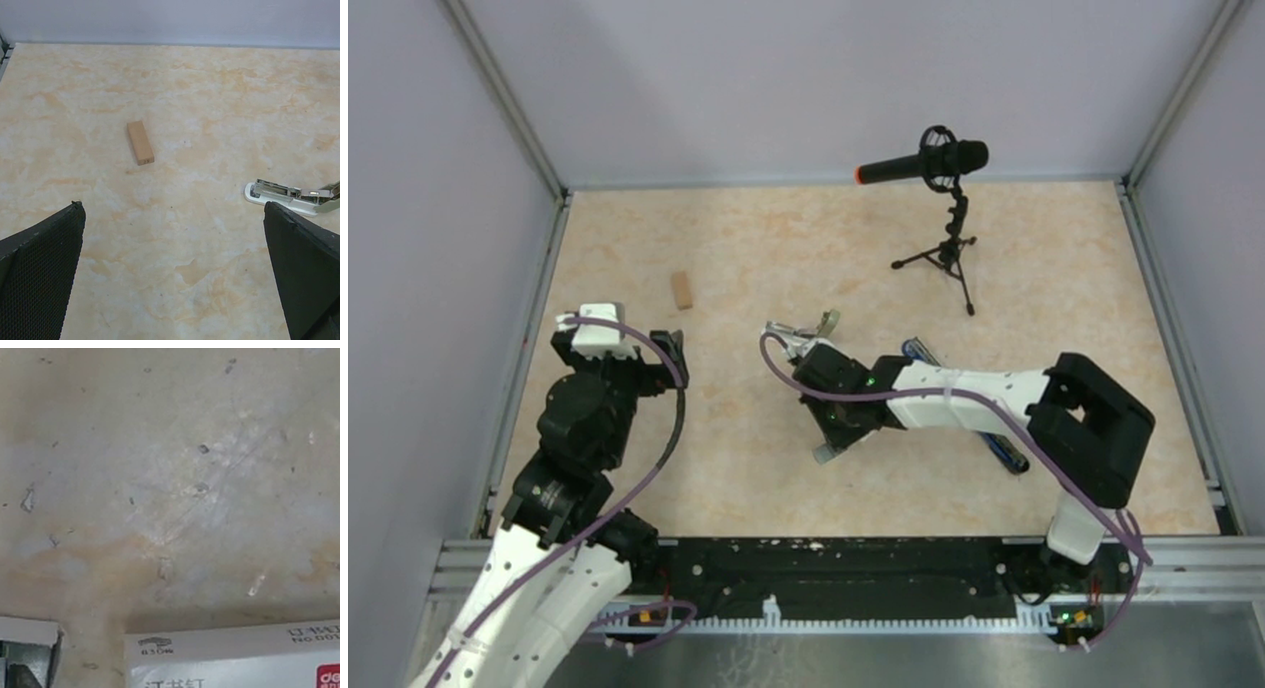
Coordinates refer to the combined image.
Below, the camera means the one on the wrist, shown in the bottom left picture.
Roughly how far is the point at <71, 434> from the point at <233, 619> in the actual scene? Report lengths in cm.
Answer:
Around 6.1 cm, point to point.
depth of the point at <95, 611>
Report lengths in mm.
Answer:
Its depth is about 156 mm.
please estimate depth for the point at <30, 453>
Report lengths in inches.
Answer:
Around 5.6 in.
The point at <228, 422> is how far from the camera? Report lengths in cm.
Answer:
The camera is 14.6 cm from the point at <228, 422>.
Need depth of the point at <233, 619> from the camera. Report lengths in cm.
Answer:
About 16.2 cm.
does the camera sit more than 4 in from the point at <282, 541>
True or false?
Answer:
true
